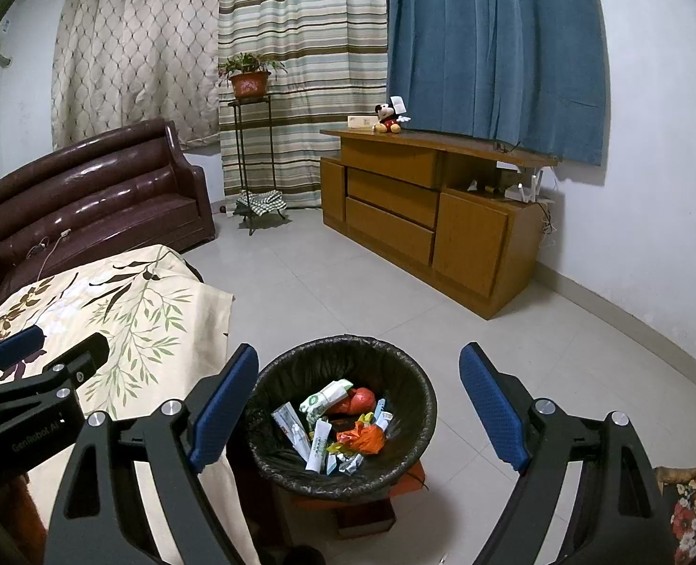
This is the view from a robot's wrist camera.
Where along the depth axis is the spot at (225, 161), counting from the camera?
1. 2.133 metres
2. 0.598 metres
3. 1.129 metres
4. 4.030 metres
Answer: 1
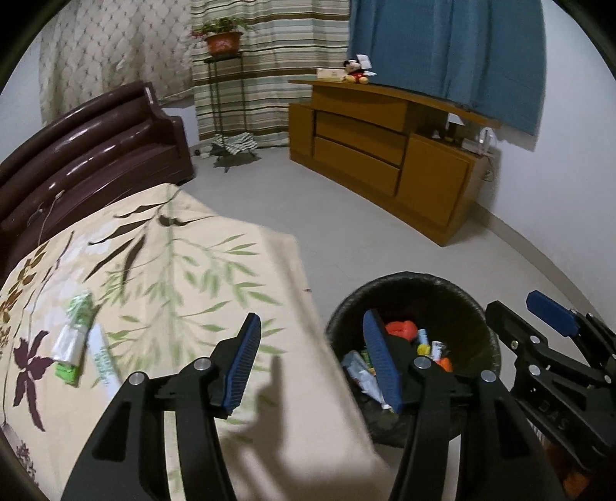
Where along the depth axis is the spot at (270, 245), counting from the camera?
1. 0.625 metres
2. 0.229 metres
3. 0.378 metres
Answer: 2
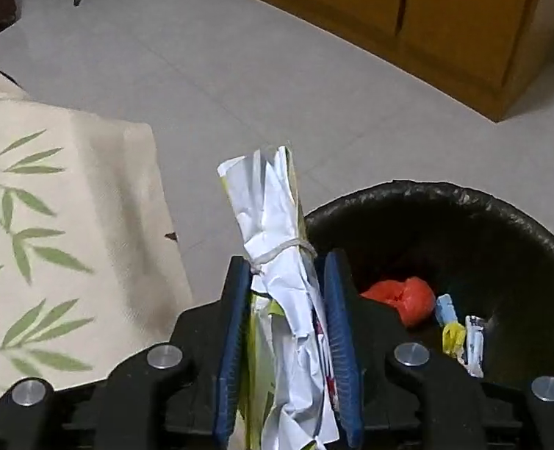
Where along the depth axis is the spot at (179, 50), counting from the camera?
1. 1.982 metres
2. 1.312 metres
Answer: 2
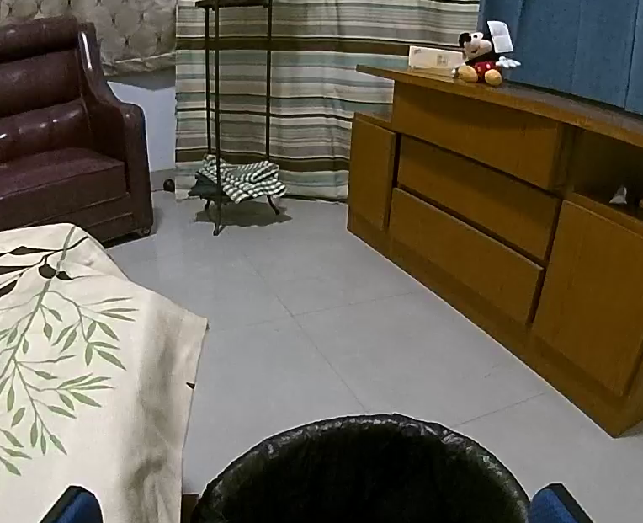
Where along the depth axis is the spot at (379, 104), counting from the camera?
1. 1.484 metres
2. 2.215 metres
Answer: 2
